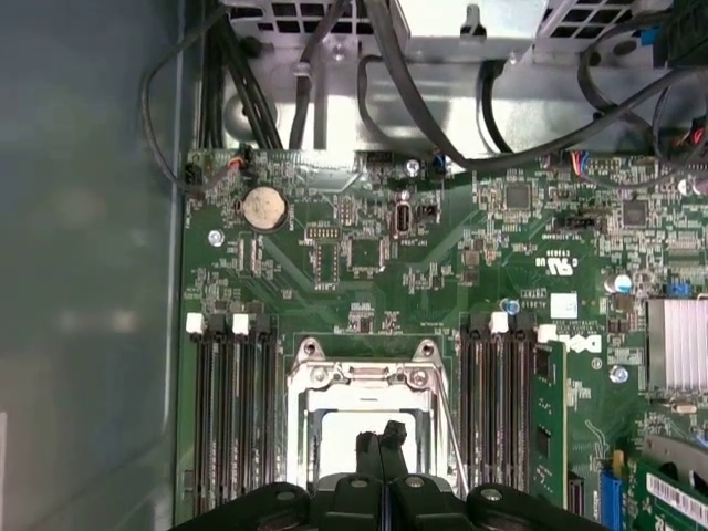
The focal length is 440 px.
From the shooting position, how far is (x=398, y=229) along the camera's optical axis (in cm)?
20.3

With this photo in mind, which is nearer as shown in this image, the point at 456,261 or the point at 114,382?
the point at 114,382

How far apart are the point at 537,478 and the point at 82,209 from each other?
0.21 m

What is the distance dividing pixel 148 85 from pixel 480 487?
7.27 inches

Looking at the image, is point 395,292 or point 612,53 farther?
point 612,53

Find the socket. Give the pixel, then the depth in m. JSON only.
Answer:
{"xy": [365, 377], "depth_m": 0.205}

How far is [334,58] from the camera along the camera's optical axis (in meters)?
0.23

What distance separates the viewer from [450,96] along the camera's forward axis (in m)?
0.23

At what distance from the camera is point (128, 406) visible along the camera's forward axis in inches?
6.68

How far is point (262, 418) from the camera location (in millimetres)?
207

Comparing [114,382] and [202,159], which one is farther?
[202,159]

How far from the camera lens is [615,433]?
8.27 inches

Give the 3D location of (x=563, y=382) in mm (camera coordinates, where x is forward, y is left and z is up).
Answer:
(179, -87, -46)

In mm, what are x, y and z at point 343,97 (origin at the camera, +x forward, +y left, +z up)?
(232, 5, 92)

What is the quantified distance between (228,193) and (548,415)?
0.589 feet

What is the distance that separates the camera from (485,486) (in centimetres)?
10.8

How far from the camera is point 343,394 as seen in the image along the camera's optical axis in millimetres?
203

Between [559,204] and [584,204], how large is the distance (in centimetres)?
1.3
